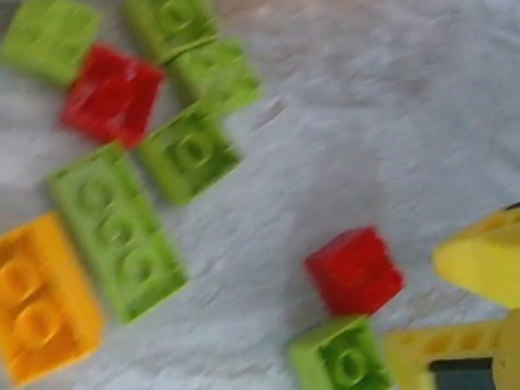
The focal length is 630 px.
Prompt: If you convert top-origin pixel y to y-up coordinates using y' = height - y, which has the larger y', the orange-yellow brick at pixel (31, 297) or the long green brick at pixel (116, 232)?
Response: The long green brick

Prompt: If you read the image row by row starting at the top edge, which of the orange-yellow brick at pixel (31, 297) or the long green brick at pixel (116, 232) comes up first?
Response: The long green brick

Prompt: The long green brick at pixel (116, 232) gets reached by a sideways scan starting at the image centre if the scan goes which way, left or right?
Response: Left

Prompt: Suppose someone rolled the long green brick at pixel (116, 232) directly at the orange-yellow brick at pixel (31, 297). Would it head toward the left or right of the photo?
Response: Left

